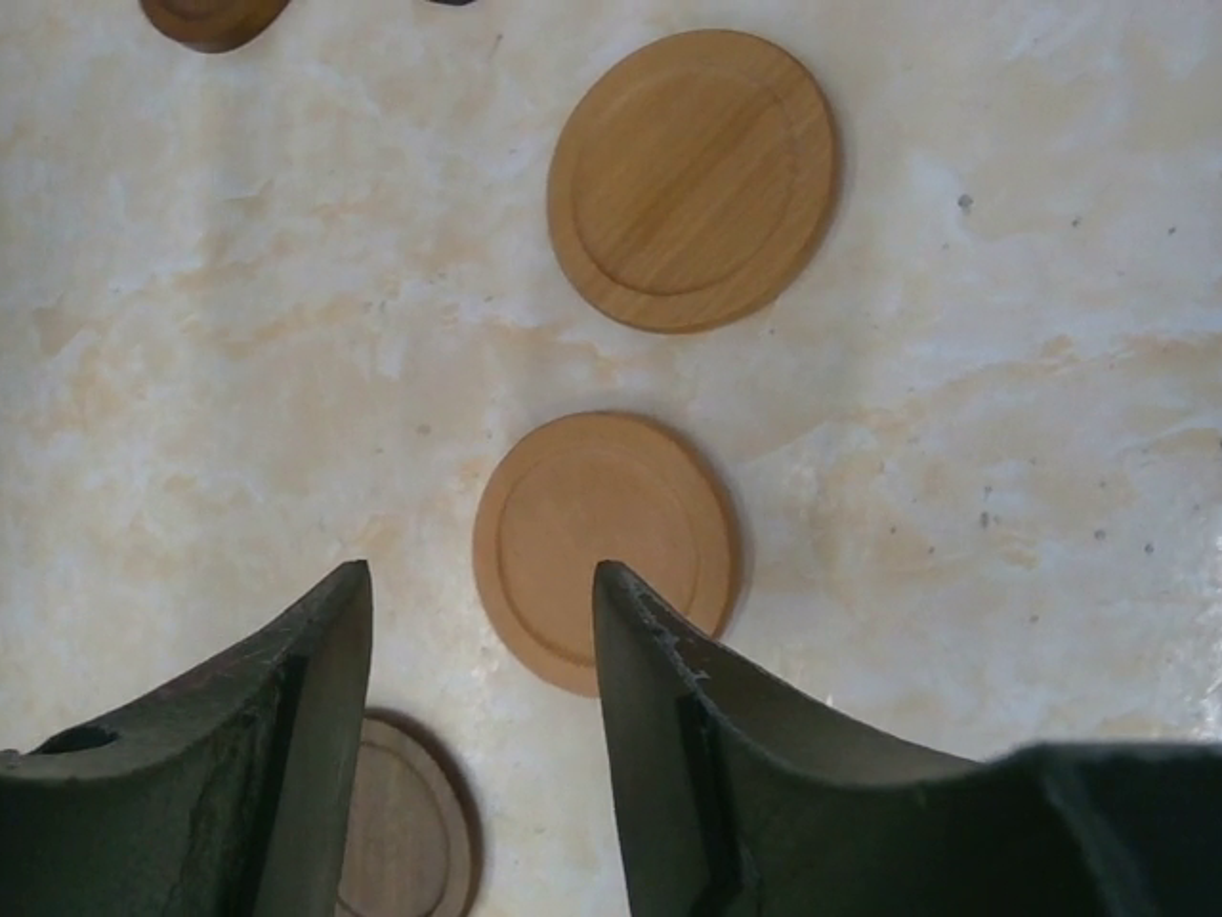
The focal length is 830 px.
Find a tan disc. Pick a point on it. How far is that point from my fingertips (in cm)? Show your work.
Where the fingertips would meet: pixel (482, 578), depth: about 14.9 cm
Tan disc: pixel (697, 153), depth: about 24.6 cm
Forward = object depth - fingertip depth = 24.6 - 14.9 = 9.7 cm
Right of the fingertips: about 6.2 cm
Down from the fingertips: about -11.3 cm
Distance = sqrt(forward^2 + right^2 + down^2) = sqrt(9.7^2 + 6.2^2 + (-11.3)^2) = 16.1 cm
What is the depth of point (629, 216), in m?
0.26
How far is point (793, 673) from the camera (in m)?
0.24
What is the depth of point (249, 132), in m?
0.35
